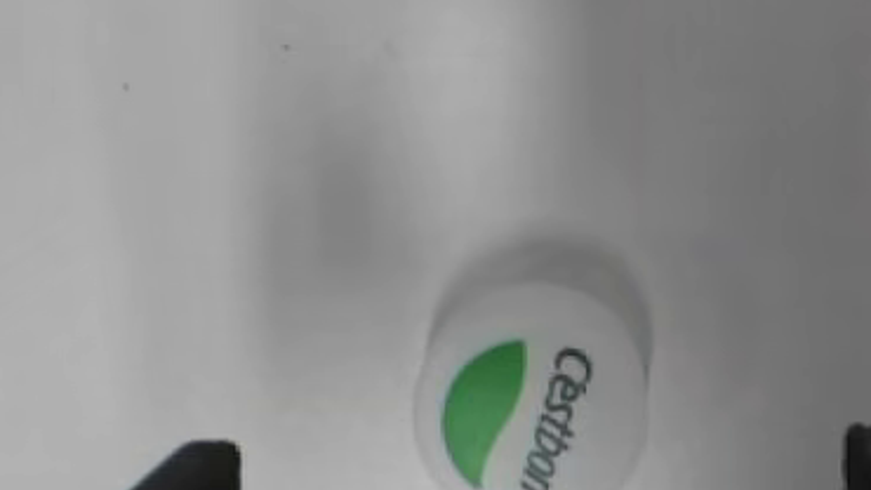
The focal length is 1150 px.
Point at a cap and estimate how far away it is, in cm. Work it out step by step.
Pixel: (528, 404)
Opposite edges: (418, 387), (646, 394)
Span in the image = √((646 - 418)² + (394 - 387)²) = 228 px
Real span ≈ 3.0 cm
Depth = focal length · real span / span in the image = 1150 · 3.0 / 228 = 15.1 cm
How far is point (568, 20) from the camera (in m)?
0.15
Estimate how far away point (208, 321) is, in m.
0.16
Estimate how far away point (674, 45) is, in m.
0.15
